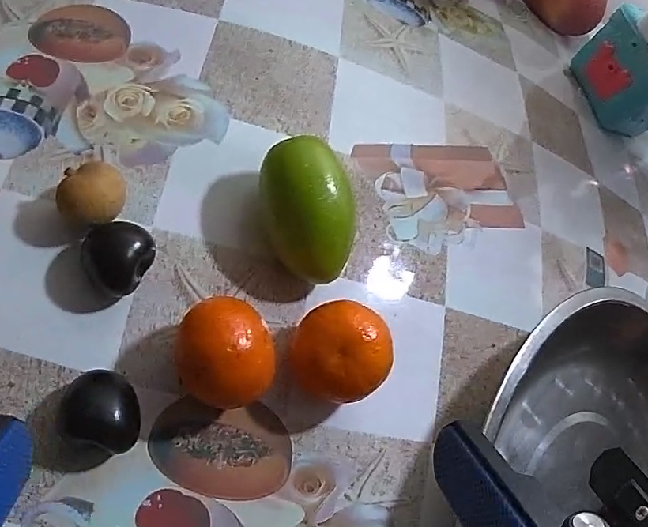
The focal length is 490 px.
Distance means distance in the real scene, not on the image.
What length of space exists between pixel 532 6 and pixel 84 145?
39.6cm

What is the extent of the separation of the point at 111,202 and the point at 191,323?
55 mm

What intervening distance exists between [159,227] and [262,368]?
73mm

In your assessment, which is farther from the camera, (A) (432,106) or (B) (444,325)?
(A) (432,106)

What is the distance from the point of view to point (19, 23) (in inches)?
7.42

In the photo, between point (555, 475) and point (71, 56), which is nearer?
point (71, 56)

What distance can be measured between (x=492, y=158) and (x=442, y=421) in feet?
0.494

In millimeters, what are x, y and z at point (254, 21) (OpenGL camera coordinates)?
(-33, 130, -236)

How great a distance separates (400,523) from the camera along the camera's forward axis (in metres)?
0.180

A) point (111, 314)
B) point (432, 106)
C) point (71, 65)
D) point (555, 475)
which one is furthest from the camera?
point (432, 106)

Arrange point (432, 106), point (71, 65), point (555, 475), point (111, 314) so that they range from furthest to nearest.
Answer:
point (432, 106) → point (555, 475) → point (71, 65) → point (111, 314)

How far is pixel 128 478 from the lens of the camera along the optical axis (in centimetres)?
14.8

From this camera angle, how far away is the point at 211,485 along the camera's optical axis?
158 mm

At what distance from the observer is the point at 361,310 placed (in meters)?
0.170

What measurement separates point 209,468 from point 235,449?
0.038ft

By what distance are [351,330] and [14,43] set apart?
0.207m

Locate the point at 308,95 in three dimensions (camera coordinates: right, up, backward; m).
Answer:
(-0.006, 0.084, -0.233)

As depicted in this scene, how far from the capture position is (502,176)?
0.868 ft

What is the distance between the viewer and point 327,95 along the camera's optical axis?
0.777ft

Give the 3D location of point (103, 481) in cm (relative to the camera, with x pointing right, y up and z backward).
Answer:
(-7.4, -7.7, -14.4)

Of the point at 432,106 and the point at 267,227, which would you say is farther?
the point at 432,106

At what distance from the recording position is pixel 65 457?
14.2cm

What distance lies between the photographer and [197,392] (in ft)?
0.486
